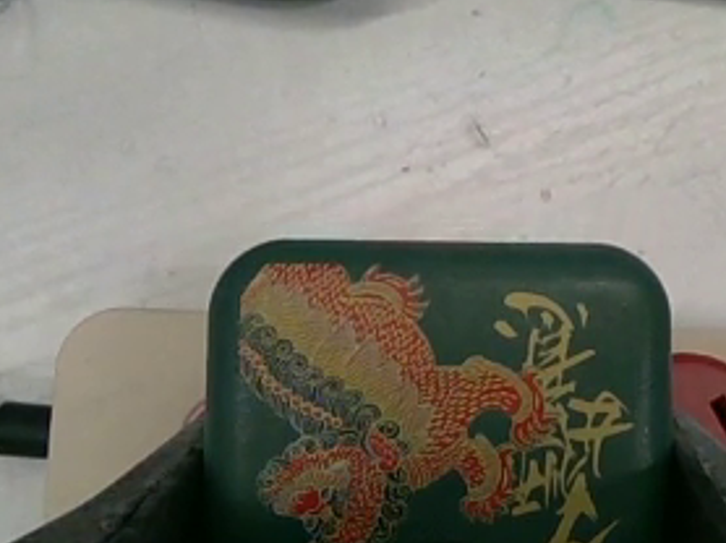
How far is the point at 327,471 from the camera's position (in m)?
0.118

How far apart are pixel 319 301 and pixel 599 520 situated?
0.041 m

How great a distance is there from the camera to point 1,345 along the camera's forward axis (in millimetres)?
211

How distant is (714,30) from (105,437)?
153 millimetres

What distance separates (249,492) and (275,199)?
10.4 cm

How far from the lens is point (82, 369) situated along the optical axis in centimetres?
18.7

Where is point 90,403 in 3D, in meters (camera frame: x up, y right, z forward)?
(-0.023, -0.047, 0.187)

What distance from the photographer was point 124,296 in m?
0.212

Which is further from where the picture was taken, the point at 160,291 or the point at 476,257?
the point at 160,291

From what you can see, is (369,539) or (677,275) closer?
(369,539)

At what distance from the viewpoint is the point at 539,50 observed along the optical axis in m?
0.220

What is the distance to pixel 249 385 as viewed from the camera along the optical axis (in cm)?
11.9

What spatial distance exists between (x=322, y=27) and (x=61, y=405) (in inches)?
3.67

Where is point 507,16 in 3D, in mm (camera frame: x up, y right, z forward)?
(56, 32, 221)

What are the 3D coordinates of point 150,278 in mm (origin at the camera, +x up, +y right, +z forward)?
(-1, -42, 213)

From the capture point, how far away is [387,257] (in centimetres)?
12.0

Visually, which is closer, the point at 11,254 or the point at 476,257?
the point at 476,257

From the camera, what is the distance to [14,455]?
20.3cm

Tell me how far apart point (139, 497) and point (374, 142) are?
11.8cm

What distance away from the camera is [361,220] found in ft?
0.704

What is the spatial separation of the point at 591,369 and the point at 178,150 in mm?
124
